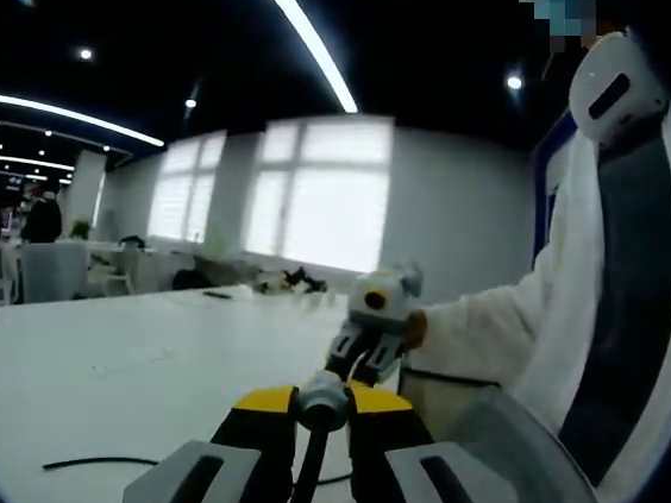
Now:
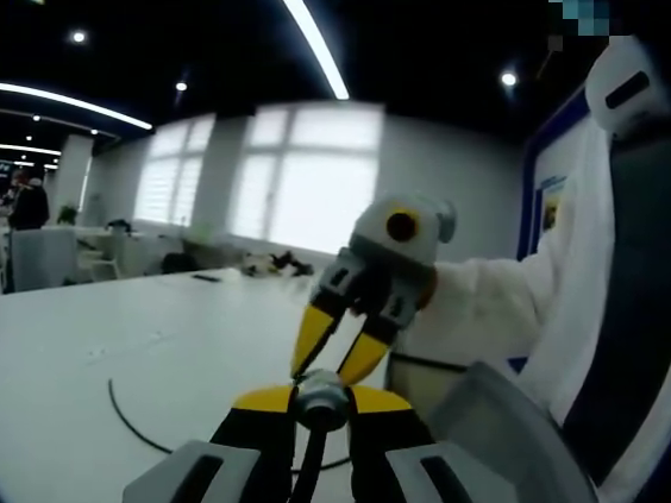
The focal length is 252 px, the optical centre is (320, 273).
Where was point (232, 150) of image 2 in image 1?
[244, 166]
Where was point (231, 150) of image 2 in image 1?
[243, 166]
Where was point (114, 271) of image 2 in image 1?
[127, 286]
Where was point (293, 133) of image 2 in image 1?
[304, 149]
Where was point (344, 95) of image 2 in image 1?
[352, 108]
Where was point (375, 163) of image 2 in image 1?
[386, 177]
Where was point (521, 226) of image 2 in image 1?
[535, 234]
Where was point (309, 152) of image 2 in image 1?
[321, 167]
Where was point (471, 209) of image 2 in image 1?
[484, 219]
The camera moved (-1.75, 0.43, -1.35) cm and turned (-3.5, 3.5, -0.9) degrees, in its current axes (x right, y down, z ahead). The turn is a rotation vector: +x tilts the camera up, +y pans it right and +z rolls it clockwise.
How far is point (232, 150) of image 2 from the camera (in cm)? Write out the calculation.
Match in image 1: (244, 166)
Lens distortion: too large to triangulate
Depth ≈ 273.1 cm
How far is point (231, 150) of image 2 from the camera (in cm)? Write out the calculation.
Match in image 1: (243, 166)
Lens distortion: too large to triangulate
Depth ≈ 273.7 cm
